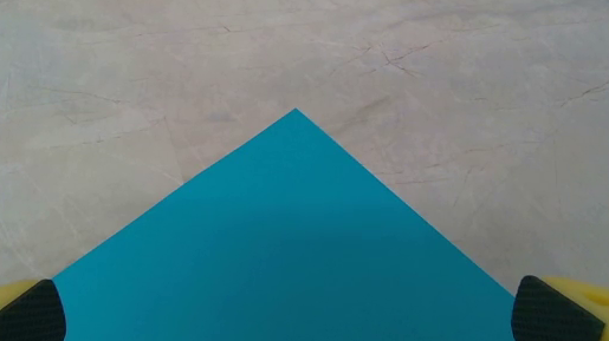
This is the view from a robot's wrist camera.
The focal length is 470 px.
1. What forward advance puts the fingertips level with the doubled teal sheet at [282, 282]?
2 in
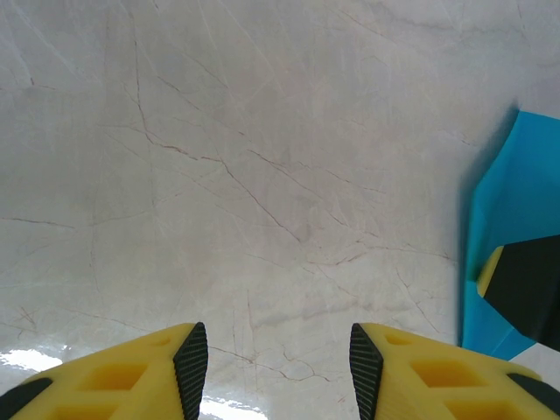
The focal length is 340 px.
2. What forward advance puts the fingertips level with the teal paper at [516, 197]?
6 in
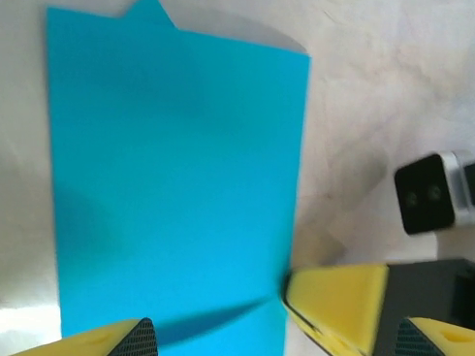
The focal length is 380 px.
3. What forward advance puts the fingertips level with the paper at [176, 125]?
2 in
